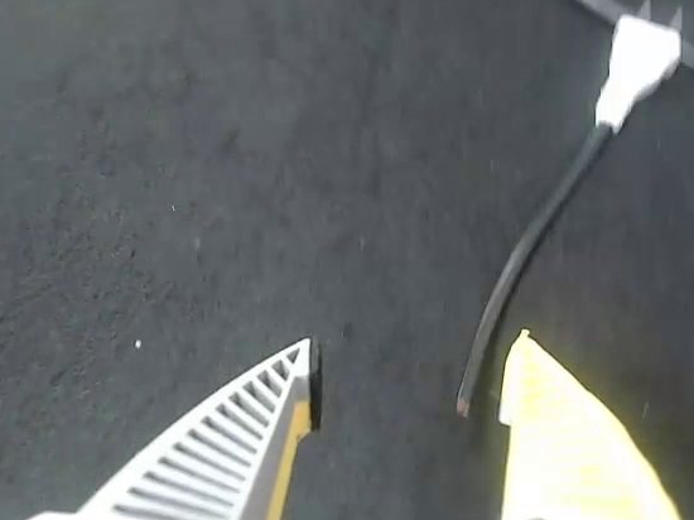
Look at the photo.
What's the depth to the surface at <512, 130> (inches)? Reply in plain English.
Measured from the camera, the surface at <512, 130> is 8.9 inches away.
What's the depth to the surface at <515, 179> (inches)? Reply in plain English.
Measured from the camera, the surface at <515, 179> is 8.6 inches away.
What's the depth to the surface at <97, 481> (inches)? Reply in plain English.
Measured from the camera, the surface at <97, 481> is 7.4 inches away.
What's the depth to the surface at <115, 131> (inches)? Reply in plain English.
Measured from the camera, the surface at <115, 131> is 9.7 inches away.
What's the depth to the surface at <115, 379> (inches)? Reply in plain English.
Measured from the camera, the surface at <115, 379> is 7.9 inches away.
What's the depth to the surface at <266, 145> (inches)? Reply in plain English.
Measured from the camera, the surface at <266, 145> is 9.3 inches away.
